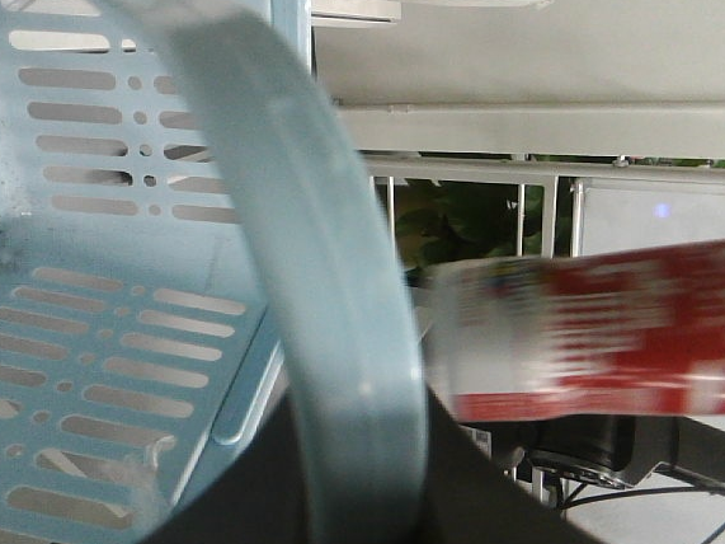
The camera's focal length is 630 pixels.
direct distance the point at <9, 524>–the blurred red-and-white coke at <608, 332>	9.4 inches.
the blurred red-and-white coke at <608, 332> depth estimate	8.0 inches.
depth reading for the point at <9, 524>	9.9 inches.
the point at <145, 540> distance to camera	2.7 inches.
closest between the point at <33, 455> and the point at <607, 450>	The point at <33, 455>.
